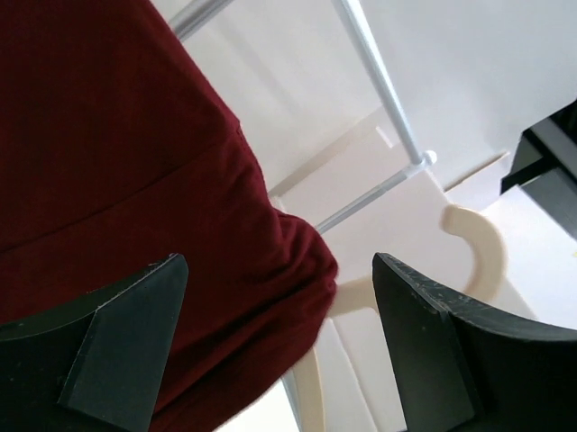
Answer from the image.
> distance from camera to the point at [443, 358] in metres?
0.080
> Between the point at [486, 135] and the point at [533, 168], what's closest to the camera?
point at [486, 135]
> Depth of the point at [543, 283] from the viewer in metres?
1.635
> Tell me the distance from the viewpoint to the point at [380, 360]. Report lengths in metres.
0.768
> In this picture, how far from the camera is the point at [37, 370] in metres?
0.063
